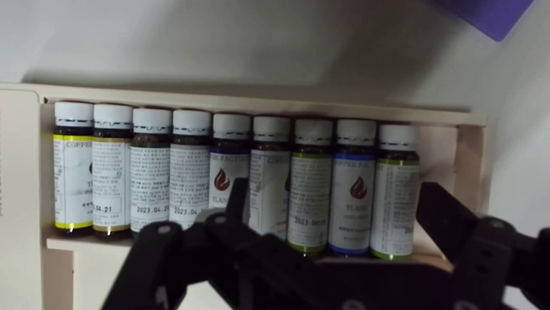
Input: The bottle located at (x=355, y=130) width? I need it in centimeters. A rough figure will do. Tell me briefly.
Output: Looks like 2 centimeters.
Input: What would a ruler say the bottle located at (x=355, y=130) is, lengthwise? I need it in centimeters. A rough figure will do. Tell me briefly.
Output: Around 8 centimeters long.
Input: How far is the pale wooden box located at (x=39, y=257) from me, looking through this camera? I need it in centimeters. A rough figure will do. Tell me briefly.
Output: Estimated at 19 centimeters.
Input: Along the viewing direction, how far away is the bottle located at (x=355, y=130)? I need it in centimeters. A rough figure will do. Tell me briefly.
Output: Roughly 17 centimeters from the viewpoint.
